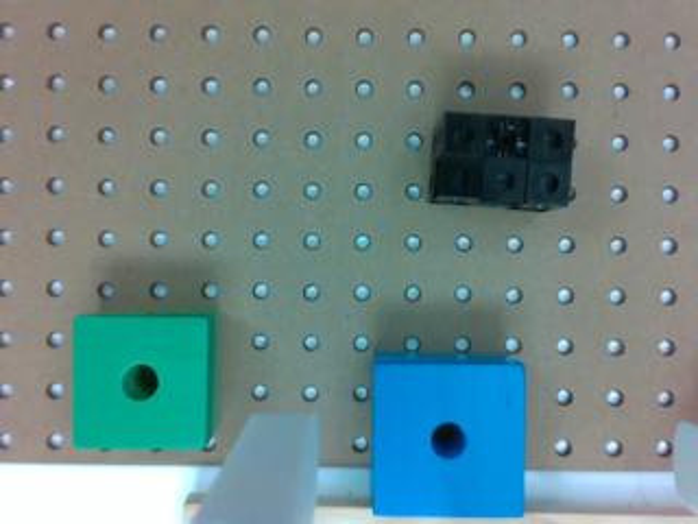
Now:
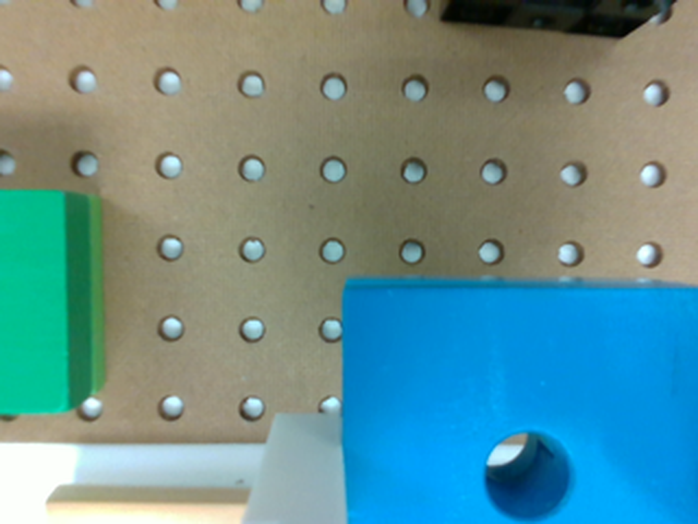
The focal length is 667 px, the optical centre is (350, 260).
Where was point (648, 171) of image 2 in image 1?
[563, 292]
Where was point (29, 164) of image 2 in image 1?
[176, 291]
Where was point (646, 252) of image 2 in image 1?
[563, 344]
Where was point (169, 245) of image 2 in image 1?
[259, 340]
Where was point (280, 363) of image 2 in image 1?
[328, 415]
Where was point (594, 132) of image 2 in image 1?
[526, 269]
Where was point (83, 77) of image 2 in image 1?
[209, 237]
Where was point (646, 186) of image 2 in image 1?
[561, 303]
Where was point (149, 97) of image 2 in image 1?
[249, 250]
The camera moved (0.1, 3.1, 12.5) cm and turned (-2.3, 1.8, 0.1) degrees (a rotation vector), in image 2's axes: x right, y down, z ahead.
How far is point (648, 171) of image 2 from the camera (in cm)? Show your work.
Same point in image 1: (563, 292)
Lens distortion: small
Without the rotation = (563, 292) rotated by (2.3, -1.8, -0.1) degrees = (540, 265)
Disparity in x = 540 - 648 = -108 px
Pixels from centre = 540 - 350 = 190 px
Depth = (focal length × move right - pixels from centre × move ahead) / disparity = (667 × 0.1 - 190 × 12.5) / (-108) = (66.7 - 2375) / (-108) = -2308.3 / (-108) = 21.4 cm
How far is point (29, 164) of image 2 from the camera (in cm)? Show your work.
Same point in image 1: (176, 291)
Lens distortion: small
Without the rotation = (176, 291) rotated by (2.3, -1.8, -0.1) degrees = (154, 265)
Disparity in x = 154 - 29 = 125 px
Pixels from centre = 154 - 350 = -196 px
Depth = (focal length × move right - pixels from centre × move ahead) / disparity = (667 × 0.1 - (-196) × 12.5) / 125 = (66.7 - (-2450)) / 125 = 2516.7 / 125 = 20.1 cm
